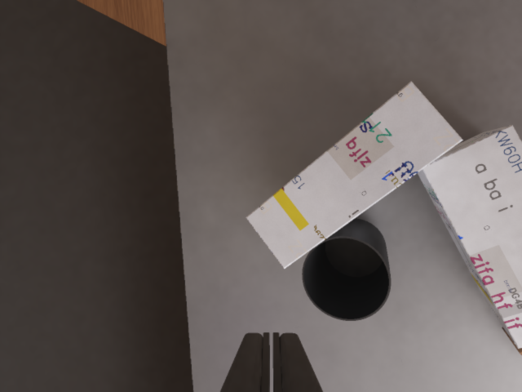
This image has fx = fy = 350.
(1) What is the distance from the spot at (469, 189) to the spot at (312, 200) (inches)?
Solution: 6.5
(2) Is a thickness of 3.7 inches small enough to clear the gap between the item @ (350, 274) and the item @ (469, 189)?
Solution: No.
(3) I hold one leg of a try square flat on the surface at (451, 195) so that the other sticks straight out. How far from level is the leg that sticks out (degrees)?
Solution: 90
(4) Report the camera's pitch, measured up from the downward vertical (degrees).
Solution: 20
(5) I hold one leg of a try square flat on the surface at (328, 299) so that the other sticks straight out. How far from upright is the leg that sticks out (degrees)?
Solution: 89
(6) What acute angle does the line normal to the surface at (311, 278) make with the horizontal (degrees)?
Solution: 1
